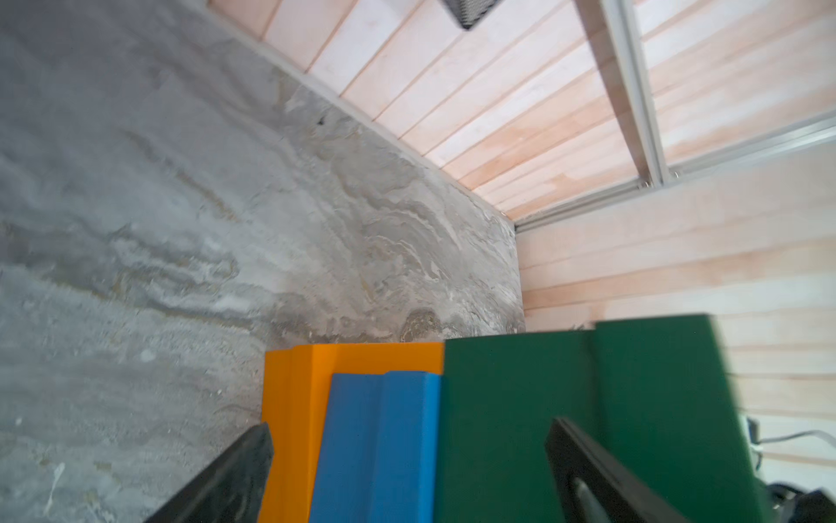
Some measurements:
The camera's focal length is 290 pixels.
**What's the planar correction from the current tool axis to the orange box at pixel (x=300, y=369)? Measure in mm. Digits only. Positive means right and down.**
-99, 108

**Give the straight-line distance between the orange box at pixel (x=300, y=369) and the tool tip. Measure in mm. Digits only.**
199

